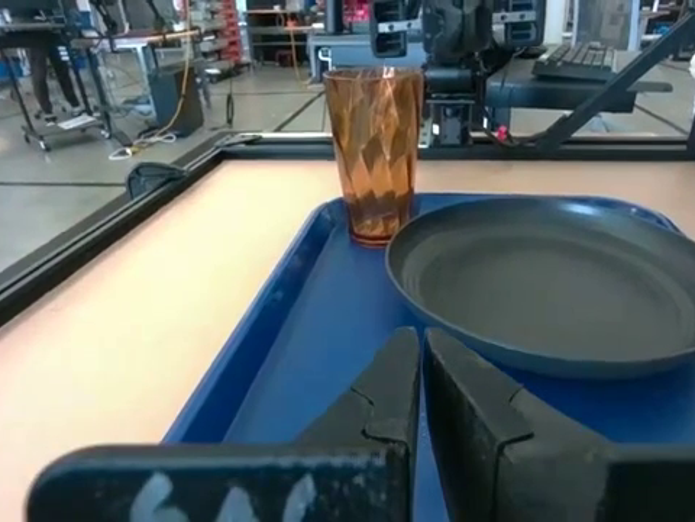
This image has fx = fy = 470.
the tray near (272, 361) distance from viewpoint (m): 0.332
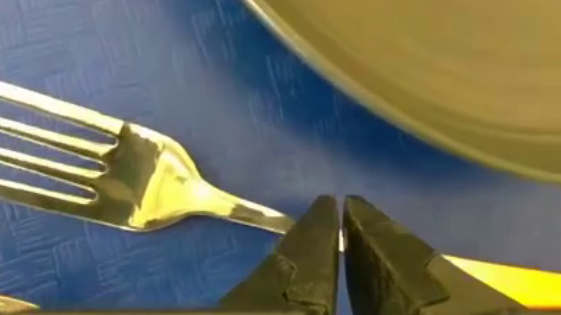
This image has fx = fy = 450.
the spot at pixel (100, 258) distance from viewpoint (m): 0.124
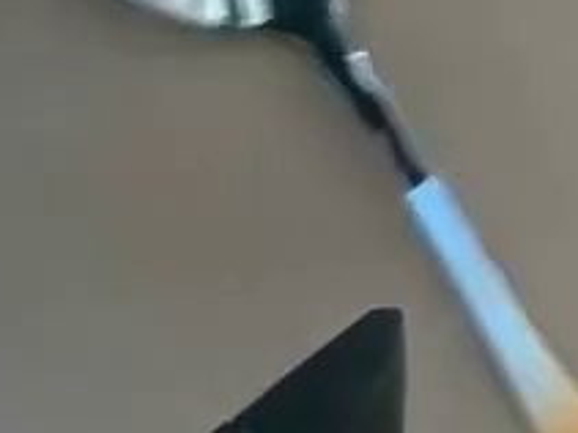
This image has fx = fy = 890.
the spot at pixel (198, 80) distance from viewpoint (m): 0.126
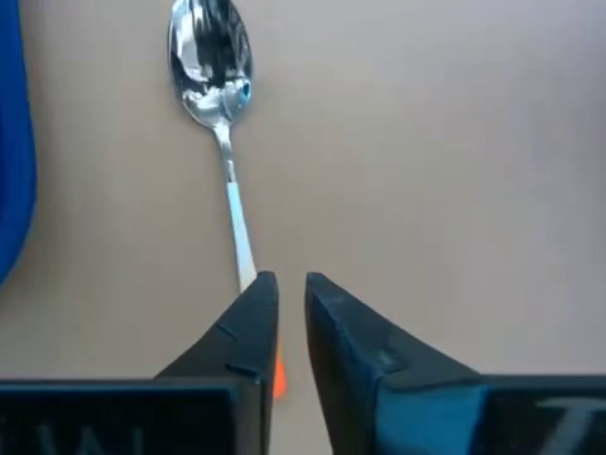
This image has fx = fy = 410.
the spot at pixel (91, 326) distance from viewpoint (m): 0.168
